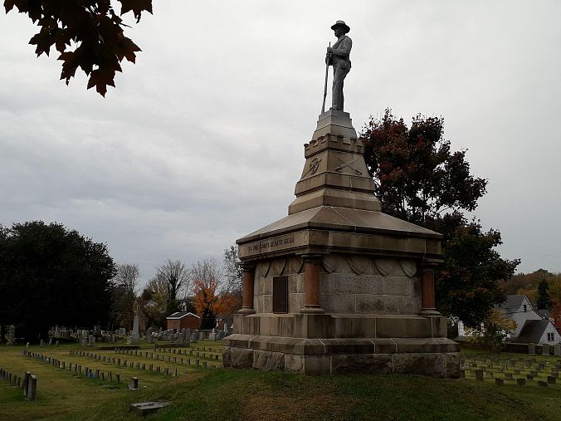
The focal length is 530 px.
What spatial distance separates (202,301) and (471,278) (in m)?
52.3

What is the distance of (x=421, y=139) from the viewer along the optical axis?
22306mm

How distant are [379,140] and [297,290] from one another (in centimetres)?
1330

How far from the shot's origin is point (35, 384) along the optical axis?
16224 mm

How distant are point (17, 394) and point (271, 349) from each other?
1120 cm

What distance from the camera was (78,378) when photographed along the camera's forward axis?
72.2ft

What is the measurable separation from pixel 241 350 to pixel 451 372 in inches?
178

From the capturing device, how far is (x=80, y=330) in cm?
5911

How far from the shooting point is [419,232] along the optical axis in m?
11.4

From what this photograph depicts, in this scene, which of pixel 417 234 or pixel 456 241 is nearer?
pixel 417 234

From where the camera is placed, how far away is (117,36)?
3945 mm

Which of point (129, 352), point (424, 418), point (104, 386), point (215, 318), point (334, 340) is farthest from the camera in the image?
point (215, 318)

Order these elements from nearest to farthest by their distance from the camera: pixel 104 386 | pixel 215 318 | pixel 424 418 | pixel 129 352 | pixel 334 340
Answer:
pixel 424 418, pixel 334 340, pixel 104 386, pixel 129 352, pixel 215 318

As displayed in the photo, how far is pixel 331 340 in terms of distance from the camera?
10203 millimetres

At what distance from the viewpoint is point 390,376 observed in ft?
32.9

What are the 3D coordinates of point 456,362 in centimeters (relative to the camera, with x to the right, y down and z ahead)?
(368, 318, 1115)

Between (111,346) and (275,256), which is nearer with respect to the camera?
(275,256)

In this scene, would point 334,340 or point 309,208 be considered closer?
point 334,340

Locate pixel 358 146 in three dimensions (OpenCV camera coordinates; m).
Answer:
(1.94, -1.57, 13.15)

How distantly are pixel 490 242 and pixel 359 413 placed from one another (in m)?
15.4

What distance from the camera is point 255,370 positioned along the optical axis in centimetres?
1089

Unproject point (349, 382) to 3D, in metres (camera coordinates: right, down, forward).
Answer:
(1.22, 3.01, 9.34)

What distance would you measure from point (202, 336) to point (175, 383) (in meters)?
42.1
